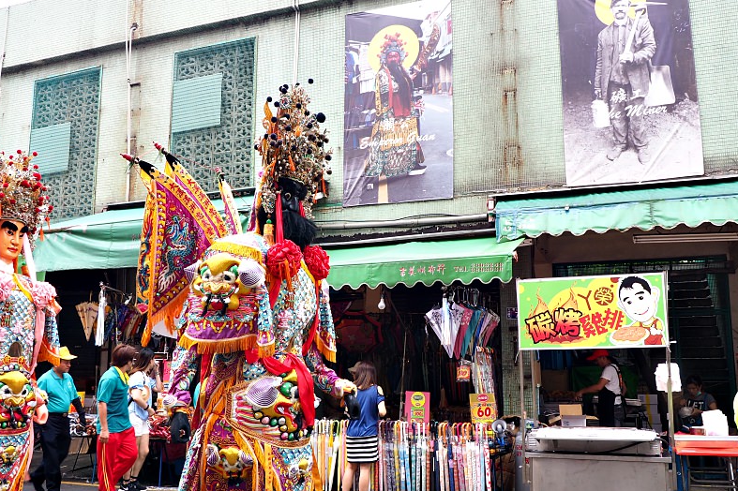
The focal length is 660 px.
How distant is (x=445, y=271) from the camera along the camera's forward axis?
7823mm

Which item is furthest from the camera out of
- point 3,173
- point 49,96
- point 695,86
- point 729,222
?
point 49,96

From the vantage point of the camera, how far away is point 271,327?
391 cm

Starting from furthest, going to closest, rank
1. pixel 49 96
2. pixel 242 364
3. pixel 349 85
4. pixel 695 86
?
pixel 49 96
pixel 349 85
pixel 695 86
pixel 242 364

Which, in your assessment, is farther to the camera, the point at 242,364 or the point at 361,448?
the point at 361,448

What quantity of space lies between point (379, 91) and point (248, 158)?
240 centimetres

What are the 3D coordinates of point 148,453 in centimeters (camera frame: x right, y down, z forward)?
(-314, 296, 932)

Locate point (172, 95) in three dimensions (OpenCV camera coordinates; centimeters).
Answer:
(-342, -261, 1156)

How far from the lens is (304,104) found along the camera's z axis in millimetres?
4573

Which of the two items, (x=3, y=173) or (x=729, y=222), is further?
(x=729, y=222)

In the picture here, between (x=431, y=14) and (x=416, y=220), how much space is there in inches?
126

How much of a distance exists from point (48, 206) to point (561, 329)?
5.18m

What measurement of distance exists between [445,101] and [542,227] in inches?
116

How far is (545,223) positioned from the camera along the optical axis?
7776mm

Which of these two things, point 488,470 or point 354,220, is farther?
point 354,220

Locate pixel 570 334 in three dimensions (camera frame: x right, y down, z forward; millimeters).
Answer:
(2120, 933, 6924)

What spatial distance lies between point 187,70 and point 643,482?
31.1ft

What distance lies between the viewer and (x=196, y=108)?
11291mm

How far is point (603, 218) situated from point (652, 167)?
172cm

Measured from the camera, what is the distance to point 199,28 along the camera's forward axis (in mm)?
11541

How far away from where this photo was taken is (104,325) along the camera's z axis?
10.6 m

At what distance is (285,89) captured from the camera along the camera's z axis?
174 inches

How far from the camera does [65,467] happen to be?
10.2 m
